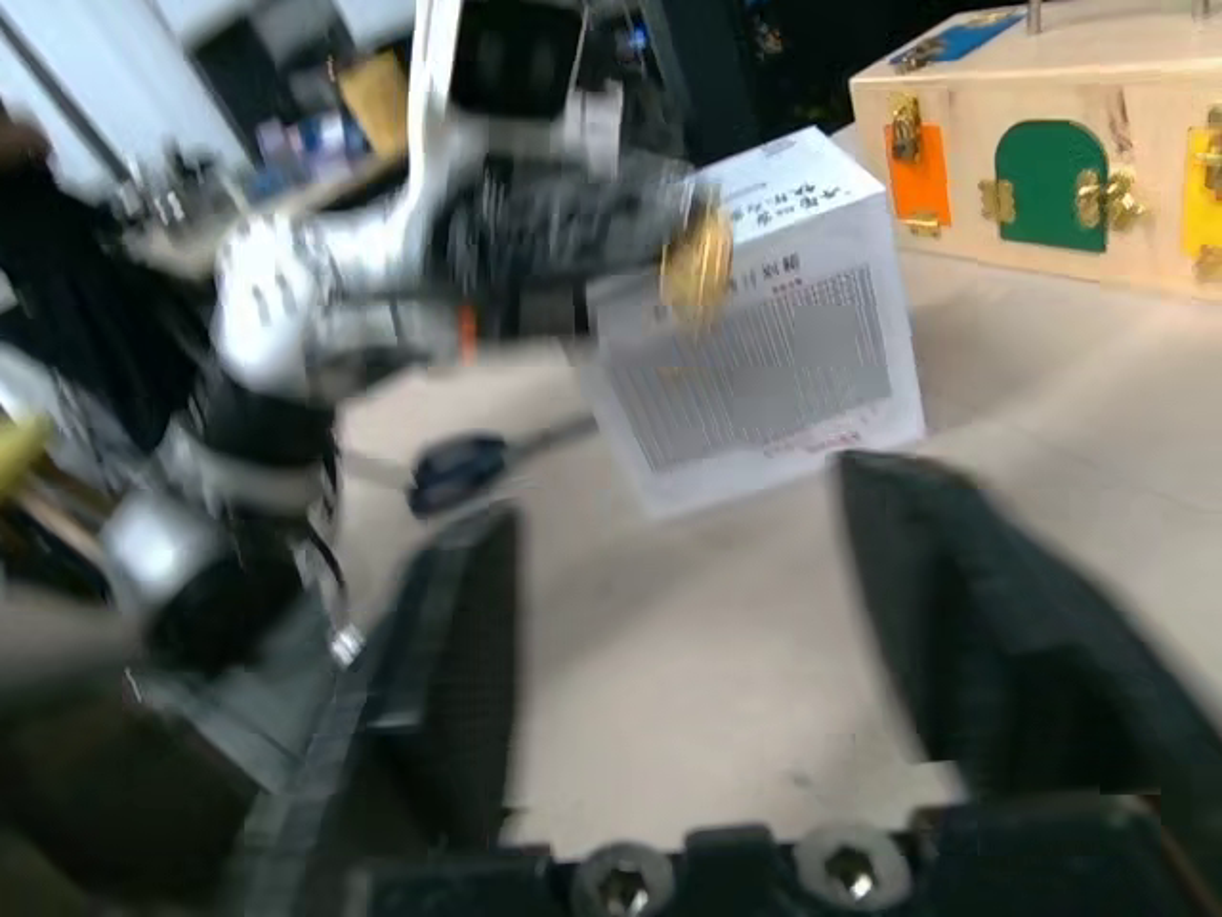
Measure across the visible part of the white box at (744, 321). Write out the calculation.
Physical size ≈ 15.7 cm
Opposite edges: (582, 373), (901, 272)
Size in the image = √((901 − 582)² + (373 − 272)²) = 335 px
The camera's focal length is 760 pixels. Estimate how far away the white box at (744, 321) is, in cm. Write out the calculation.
Depth = focal length × physical size / size in the image = 760 × 15.7 / 335 = 35.6 cm
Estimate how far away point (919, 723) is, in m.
0.08
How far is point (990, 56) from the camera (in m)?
0.44
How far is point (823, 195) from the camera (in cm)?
34.4
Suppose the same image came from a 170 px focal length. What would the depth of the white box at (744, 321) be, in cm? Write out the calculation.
Depth = focal length × physical size / size in the image = 170 × 15.7 / 335 = 8.0 cm
